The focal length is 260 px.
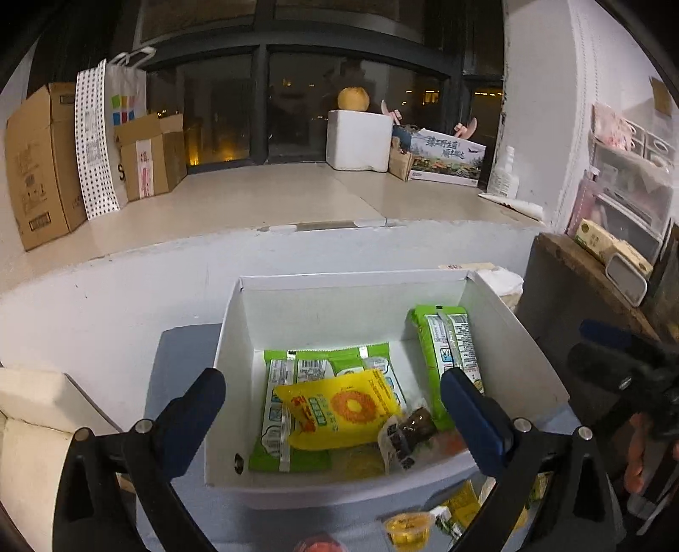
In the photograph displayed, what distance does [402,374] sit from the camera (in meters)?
0.30

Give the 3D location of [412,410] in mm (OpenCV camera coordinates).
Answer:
(85, 128, 259)

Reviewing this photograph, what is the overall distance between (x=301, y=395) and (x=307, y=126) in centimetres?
82.3

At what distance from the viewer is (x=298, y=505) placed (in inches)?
6.46

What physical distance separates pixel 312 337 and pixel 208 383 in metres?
0.23

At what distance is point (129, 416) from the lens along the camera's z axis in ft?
1.61

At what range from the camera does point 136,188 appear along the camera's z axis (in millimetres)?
474

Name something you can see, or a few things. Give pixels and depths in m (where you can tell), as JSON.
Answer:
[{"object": "yellow packet", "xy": [339, 407], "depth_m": 0.238}, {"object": "dark wrapped sweet", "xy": [407, 429], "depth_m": 0.225}, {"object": "grey-blue table", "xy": [178, 361], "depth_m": 0.305}, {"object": "white foam box", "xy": [359, 140], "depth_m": 0.634}, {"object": "pale yellow jelly cup", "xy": [361, 463], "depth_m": 0.207}, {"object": "window ledge", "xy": [254, 199]}]

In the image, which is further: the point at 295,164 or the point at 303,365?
the point at 295,164

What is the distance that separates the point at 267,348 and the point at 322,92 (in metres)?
0.81

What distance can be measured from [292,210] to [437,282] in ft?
0.82

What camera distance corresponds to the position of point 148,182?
482mm

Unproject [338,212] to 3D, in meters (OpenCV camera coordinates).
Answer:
(0.006, -0.132, 0.406)

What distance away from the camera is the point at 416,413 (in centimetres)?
23.8

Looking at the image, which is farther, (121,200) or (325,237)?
(121,200)

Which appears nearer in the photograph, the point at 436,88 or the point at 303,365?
the point at 303,365

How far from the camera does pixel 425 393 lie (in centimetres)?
28.1

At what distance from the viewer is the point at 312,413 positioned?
227 millimetres
